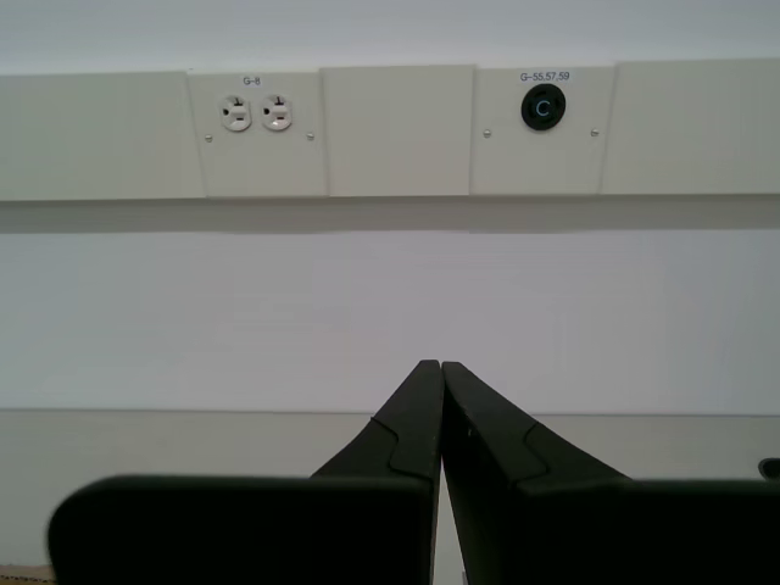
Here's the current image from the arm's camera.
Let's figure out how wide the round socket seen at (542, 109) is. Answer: ~1.6 in
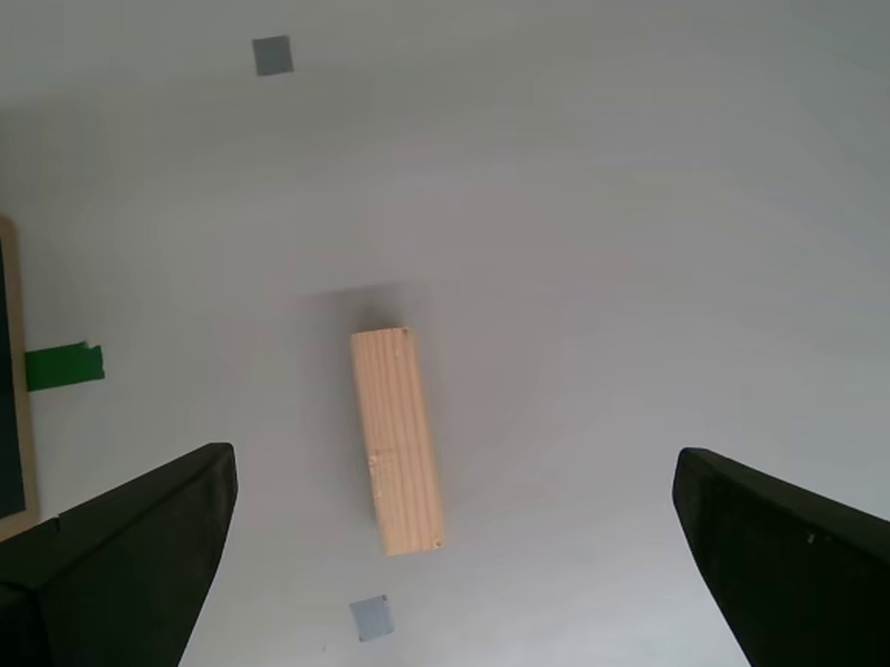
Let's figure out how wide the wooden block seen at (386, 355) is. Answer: ~1.4 in
